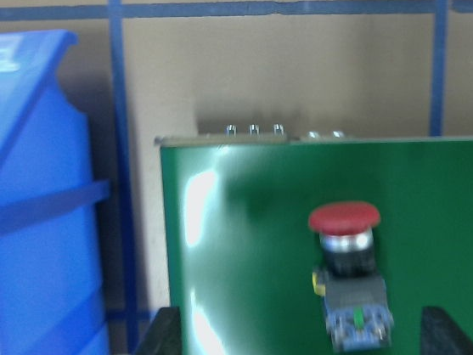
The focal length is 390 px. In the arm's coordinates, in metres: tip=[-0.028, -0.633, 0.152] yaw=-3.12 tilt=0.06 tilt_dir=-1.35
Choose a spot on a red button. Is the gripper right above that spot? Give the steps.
Red button: at (348, 217)
Where the gripper would land: (296, 258)
Error right in the image ≈ 0.031 m
Error up in the image ≈ 0.026 m
Image right, in the arm's axes = (cos(yaw), sin(yaw)) = (cos(-3.12), sin(-3.12)) = (-1.000, -0.022)
Image up, in the arm's axes = (-sin(yaw), cos(yaw)) = (0.022, -1.000)
Move = error right × image right + error up × image up = 0.031 × (-1.000, -0.022) + 0.026 × (0.022, -1.000) = (-0.030, -0.027) m
New position = tip + move = (-0.028, -0.633) + (-0.030, -0.027) = (-0.058, -0.660) m
Distance to move = √((-0.030)² + (-0.027)²) = 0.040 m
Lined up (within 0.02 m)? 0.040 ≥ 0.02, so no
